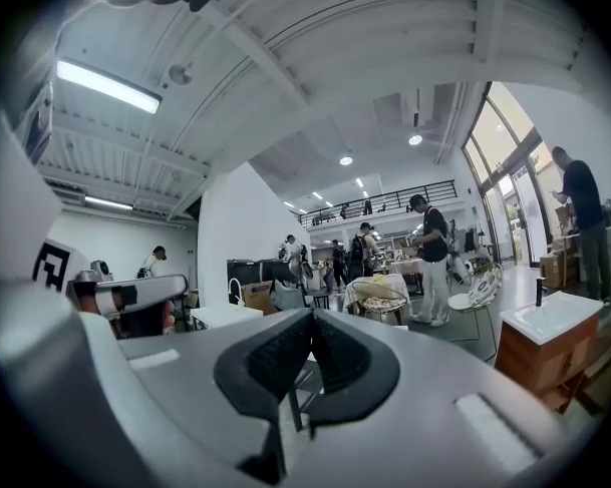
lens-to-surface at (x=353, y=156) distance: 6.1 m
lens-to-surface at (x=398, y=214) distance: 5.5 m
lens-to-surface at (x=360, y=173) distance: 6.5 m
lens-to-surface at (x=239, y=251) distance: 2.8 m
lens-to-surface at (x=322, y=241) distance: 7.8 m
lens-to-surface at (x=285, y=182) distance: 8.1 m
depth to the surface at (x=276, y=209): 4.2 m
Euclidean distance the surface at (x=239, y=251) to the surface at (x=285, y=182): 6.4 m
